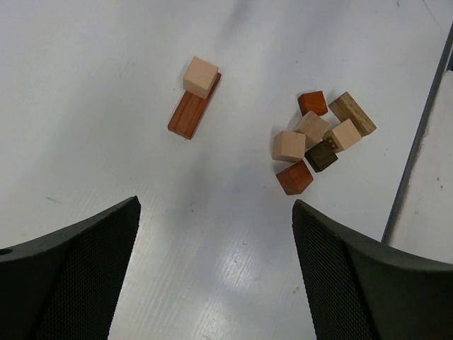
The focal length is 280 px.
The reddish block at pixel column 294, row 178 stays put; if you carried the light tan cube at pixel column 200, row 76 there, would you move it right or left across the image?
Right.
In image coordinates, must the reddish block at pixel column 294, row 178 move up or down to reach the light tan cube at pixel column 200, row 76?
Up.
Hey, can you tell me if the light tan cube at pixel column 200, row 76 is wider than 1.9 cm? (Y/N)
Y.
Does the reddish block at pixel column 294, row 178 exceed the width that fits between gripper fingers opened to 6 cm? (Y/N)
N.
